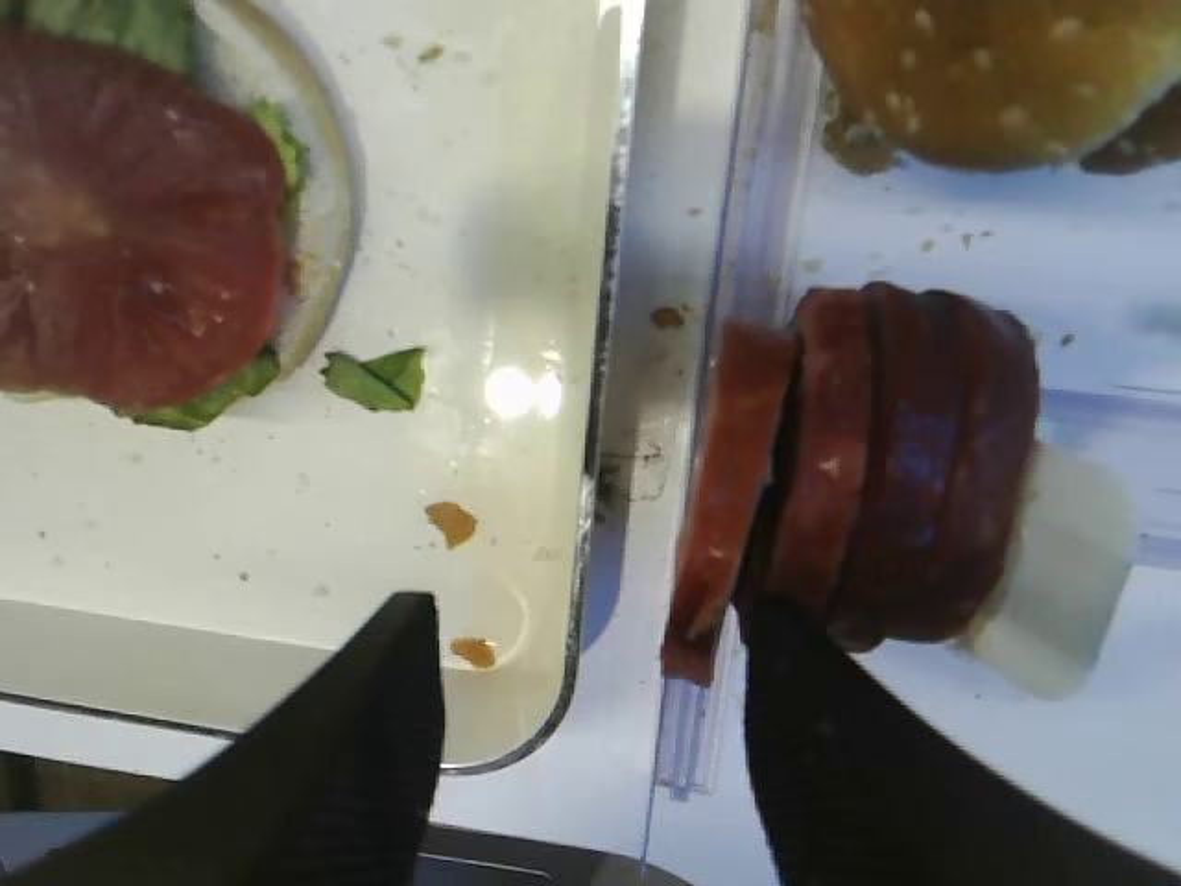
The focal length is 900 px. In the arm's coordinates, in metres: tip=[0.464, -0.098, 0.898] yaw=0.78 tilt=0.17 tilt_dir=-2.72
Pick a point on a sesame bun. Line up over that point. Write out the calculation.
Sesame bun: pixel (973, 83)
Spot straight below the gripper: (652, 447)
Error right in the image: about 0.042 m
Error up in the image: about 0.072 m
Image right, in the arm's axes = (cos(yaw), sin(yaw)) = (cos(0.78), sin(0.78)) = (0.711, 0.703)
Image up, in the arm's axes = (-sin(yaw), cos(yaw)) = (-0.703, 0.711)
Move = error right * image right + error up * image up = 0.042 * (0.711, 0.703) + 0.072 * (-0.703, 0.711) = (-0.021, 0.081) m
Target = tip + move = (0.464, -0.098) + (-0.021, 0.081) = (0.443, -0.017) m
Length of the move = sqrt((-0.021)^2 + 0.081^2) = 0.084 m
Lined up before moving (within 0.02 m)? 0.084 >= 0.02, so no
